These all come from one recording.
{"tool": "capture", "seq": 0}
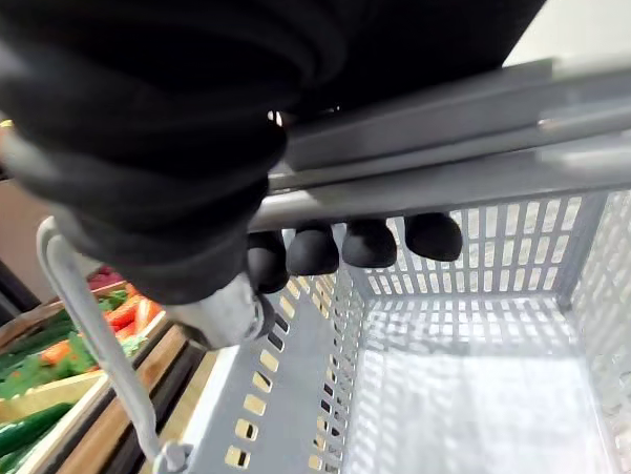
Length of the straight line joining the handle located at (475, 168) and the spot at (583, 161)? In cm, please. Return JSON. {"value_cm": 2.2}
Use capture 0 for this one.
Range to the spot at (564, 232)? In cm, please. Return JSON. {"value_cm": 26.2}
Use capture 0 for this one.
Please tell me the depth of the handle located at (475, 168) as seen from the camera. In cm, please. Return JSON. {"value_cm": 8.0}
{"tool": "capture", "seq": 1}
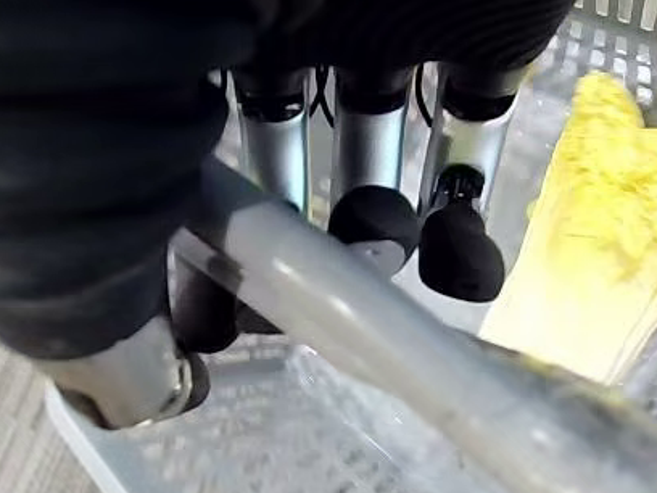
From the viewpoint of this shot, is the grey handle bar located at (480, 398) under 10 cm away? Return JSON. {"value": true}
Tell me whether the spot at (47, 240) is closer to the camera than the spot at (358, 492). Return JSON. {"value": true}
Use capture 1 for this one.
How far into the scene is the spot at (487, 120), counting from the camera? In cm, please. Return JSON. {"value_cm": 12.6}
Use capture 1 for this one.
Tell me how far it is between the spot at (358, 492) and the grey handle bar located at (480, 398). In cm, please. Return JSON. {"value_cm": 24.3}
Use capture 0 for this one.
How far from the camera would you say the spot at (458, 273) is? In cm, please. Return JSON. {"value_cm": 33.7}
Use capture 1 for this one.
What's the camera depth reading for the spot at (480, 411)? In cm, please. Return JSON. {"value_cm": 6.7}
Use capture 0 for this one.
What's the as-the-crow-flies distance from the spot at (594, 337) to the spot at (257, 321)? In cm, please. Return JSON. {"value_cm": 29.4}
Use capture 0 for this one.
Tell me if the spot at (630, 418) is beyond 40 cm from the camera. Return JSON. {"value": false}
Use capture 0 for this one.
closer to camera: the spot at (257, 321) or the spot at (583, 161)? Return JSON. {"value": "spot at (583, 161)"}
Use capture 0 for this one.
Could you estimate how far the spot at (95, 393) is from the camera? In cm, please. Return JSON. {"value_cm": 39.6}
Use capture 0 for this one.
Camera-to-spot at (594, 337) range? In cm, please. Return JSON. {"value_cm": 25.5}
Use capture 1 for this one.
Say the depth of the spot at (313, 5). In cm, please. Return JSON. {"value_cm": 6.3}
